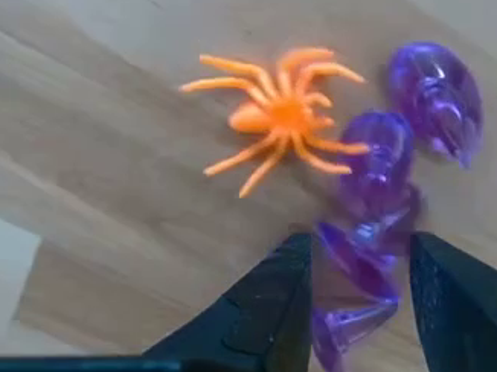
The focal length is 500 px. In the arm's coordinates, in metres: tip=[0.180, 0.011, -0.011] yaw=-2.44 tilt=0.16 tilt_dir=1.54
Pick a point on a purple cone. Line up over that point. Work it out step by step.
Purple cone: at (432, 89)
Where the gripper would land: (370, 251)
Gap right in the image: about 0.010 m
Gap up in the image: about 0.038 m
Image right, in the arm's axes = (cos(yaw), sin(yaw)) = (cos(-2.44), sin(-2.44)) = (-0.764, -0.645)
Image up, in the arm's axes = (-sin(yaw), cos(yaw)) = (0.645, -0.764)
Move = gap right * image right + gap up * image up = 0.010 * (-0.764, -0.645) + 0.038 * (0.645, -0.764) = (0.017, -0.035) m
New position = tip + move = (0.180, 0.011) + (0.017, -0.035) = (0.197, -0.024) m
Distance to move = sqrt(0.017^2 + (-0.035)^2) = 0.039 m
Already lined up (within 0.02 m)? 0.039 >= 0.02, so no
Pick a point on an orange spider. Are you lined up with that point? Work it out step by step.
Orange spider: at (276, 115)
Where the gripper would land: (370, 251)
Gap right in the image: about -0.019 m
Gap up in the image: about 0.032 m
Image right, in the arm's axes = (cos(yaw), sin(yaw)) = (cos(-2.44), sin(-2.44)) = (-0.764, -0.645)
Image up, in the arm's axes = (-sin(yaw), cos(yaw)) = (0.645, -0.764)
Move = gap right * image right + gap up * image up = -0.019 * (-0.764, -0.645) + 0.032 * (0.645, -0.764) = (0.035, -0.012) m
New position = tip + move = (0.180, 0.011) + (0.035, -0.012) = (0.215, -0.001) m
Distance to move = sqrt(0.035^2 + (-0.012)^2) = 0.037 m
Lined up (within 0.02 m)? 0.037 >= 0.02, so no
